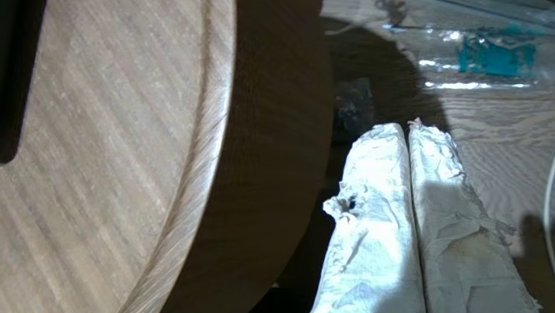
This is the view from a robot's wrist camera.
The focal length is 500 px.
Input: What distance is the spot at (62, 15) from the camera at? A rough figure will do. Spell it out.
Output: two hundred thirty-eight millimetres
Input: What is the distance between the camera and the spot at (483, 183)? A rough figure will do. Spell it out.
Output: seven hundred twenty-eight millimetres
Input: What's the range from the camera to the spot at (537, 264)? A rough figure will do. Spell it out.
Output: six hundred ninety-five millimetres
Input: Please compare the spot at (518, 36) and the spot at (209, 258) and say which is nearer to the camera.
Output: the spot at (209, 258)
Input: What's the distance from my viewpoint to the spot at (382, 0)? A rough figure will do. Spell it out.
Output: seven hundred eighty-nine millimetres
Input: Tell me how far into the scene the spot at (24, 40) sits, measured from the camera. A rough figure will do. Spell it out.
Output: two hundred forty-three millimetres
